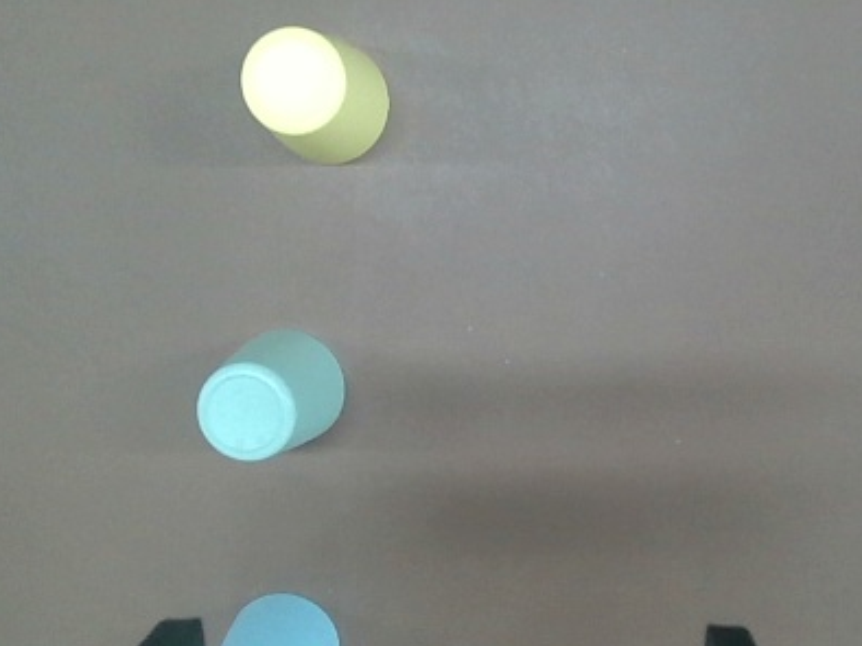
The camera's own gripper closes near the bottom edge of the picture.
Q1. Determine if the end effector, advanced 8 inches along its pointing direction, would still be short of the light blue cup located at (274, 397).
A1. yes

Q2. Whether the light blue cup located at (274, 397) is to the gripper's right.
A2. no

